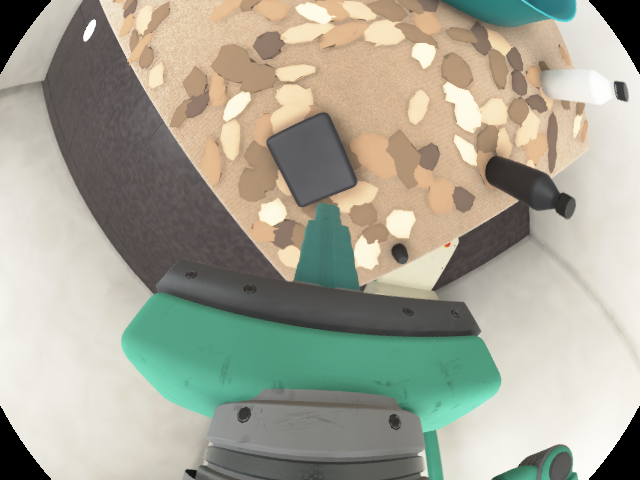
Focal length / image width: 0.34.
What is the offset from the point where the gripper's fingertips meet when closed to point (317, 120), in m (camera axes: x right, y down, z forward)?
(-0.010, -0.136, 0.053)

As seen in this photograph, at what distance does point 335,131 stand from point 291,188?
0.104 metres

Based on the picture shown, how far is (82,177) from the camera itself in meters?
1.045

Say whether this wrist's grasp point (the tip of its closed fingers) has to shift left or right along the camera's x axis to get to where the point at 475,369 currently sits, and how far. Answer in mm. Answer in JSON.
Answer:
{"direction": "right", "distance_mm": 45}

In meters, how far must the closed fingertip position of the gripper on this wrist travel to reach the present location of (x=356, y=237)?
0.179

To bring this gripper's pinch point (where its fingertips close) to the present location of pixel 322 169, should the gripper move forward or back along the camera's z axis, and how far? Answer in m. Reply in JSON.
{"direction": "forward", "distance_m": 0.087}

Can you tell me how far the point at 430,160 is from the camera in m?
0.297

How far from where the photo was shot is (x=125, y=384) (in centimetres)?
93.3

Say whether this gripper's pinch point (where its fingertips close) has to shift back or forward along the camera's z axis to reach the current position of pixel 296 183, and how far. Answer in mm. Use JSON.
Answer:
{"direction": "forward", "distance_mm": 99}

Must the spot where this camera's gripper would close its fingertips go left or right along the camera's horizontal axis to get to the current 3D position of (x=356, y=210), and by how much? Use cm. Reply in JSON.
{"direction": "right", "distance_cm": 5.3}

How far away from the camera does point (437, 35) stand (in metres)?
0.192

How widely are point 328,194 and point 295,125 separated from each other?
4.36 inches

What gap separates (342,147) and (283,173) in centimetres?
9.2

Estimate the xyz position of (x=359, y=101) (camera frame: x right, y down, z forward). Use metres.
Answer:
(0.057, -0.200, 0.266)

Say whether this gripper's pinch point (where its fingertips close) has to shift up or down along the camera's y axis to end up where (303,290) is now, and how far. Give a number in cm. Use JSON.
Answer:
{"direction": "down", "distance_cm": 4.1}

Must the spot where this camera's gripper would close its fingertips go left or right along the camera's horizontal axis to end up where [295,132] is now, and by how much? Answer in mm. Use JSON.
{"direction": "left", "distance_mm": 40}

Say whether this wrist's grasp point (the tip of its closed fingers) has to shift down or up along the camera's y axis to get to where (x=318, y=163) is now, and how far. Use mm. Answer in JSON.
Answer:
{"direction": "up", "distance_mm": 83}

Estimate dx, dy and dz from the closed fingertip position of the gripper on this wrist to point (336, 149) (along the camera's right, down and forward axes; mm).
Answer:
(16, -100, 72)

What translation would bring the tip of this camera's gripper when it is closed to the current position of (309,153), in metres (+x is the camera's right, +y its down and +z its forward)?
(-0.021, -0.096, 0.076)

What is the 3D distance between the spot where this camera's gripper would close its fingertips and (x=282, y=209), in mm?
164
